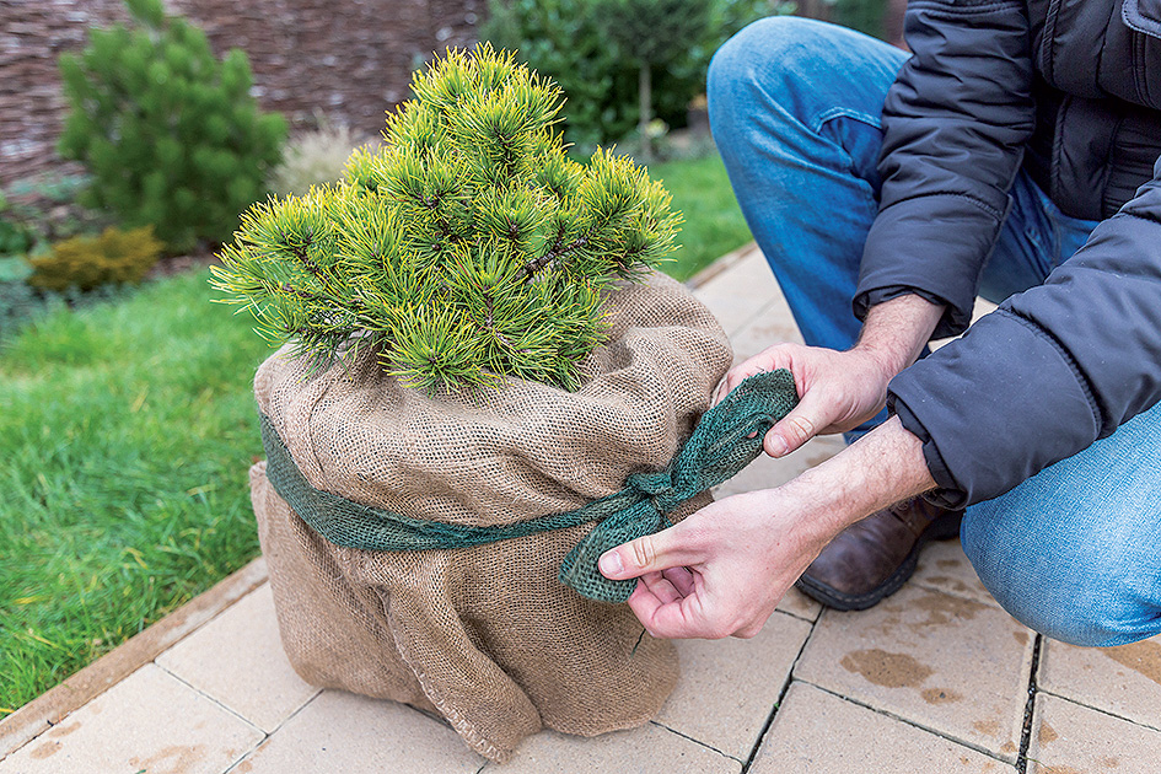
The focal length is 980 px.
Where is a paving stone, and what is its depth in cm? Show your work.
Position in the image: (929, 665)
Endpoints: (813, 635), (1025, 689)
Span in the image = sqrt((1025 - 813)**2 + (689 - 635)**2) = 219 px
Physical span ~ 20.0 cm
Depth = focal length * physical span / span in the image = 980 * 20.0 / 219 = 89.5 cm
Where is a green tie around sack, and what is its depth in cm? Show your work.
Position in the image: (612, 512)
Endpoints: (317, 531), (796, 402)
Span in the image = sqrt((796 - 317)**2 + (531 - 402)**2) = 496 px
Physical span ~ 37.1 cm
Depth = focal length * physical span / span in the image = 980 * 37.1 / 496 = 73.3 cm
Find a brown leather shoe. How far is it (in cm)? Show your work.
Position in the image: (876, 554)
Endpoints: (809, 596), (962, 511)
Span in the image = sqrt((962 - 809)**2 + (596 - 511)**2) = 175 px
Physical span ~ 17.4 cm
Depth = focal length * physical span / span in the image = 980 * 17.4 / 175 = 97.4 cm
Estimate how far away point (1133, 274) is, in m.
0.673
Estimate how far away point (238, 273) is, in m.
0.695
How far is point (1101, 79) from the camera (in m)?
0.823
